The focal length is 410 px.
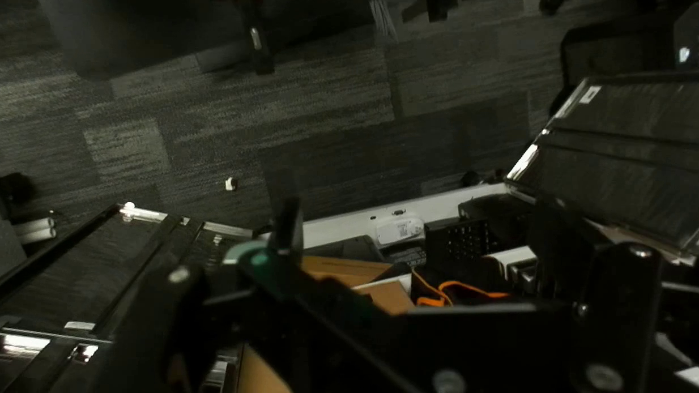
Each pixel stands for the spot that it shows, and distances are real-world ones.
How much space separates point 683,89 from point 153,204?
1.621 meters

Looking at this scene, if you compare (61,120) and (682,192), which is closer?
(682,192)

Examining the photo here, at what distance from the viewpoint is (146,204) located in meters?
1.524

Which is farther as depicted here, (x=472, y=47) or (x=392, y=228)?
(x=472, y=47)

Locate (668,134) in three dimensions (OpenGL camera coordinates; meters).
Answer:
(0.720, 0.140, -0.919)

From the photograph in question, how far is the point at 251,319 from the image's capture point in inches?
4.26

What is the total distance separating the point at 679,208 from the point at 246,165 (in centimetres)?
126.7

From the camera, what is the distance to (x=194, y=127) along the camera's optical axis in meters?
1.485

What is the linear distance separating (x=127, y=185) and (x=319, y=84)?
782mm

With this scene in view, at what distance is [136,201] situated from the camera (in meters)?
1.516

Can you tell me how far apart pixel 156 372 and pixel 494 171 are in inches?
66.43

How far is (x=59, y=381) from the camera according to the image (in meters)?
0.529

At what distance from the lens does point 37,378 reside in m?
0.526

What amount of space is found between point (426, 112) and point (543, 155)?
465 mm

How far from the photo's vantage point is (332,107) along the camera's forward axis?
151.1cm

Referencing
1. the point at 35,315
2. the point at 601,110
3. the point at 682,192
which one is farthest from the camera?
the point at 601,110

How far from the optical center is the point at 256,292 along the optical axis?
0.346ft

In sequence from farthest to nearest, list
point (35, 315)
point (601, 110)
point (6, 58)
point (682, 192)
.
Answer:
point (6, 58), point (601, 110), point (682, 192), point (35, 315)

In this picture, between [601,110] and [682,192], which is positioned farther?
[601,110]

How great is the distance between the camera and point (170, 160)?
1501 millimetres

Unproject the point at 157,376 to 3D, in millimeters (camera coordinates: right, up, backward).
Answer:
(-36, -33, -78)

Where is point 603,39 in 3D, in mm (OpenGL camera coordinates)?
(855, 529, -1372)

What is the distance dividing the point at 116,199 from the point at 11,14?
2.152 feet
